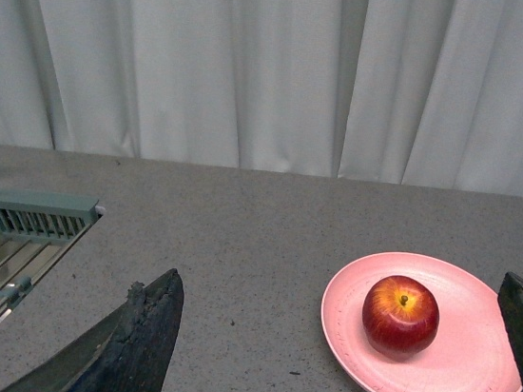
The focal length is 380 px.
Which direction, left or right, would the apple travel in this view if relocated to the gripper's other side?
left
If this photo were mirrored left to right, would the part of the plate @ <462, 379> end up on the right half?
no
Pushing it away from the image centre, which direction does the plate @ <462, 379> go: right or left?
right
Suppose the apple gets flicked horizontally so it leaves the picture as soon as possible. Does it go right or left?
right
